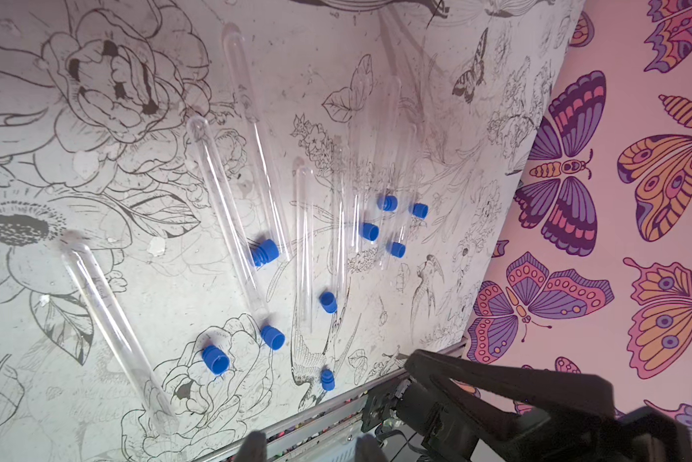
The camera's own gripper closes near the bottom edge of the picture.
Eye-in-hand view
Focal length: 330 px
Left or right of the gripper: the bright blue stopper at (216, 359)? Relative to my fingers, the bright blue stopper at (216, 359) is on my left.
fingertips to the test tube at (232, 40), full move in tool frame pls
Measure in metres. The fingertips will meet the test tube at (232, 40) after a gripper-frame move of 0.049m left, 0.109m up and 0.175m forward.
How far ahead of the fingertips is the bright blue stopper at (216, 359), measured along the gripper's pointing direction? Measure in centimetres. The forward offset of the bright blue stopper at (216, 359) from the gripper's fingertips along the approach axis is 13.0cm.
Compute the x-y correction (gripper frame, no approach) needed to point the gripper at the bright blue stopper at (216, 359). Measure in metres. To line the gripper up with the bright blue stopper at (216, 359) in its own frame, it should move 0.073m left and 0.084m down.
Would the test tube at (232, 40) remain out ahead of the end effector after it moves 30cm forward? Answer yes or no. No
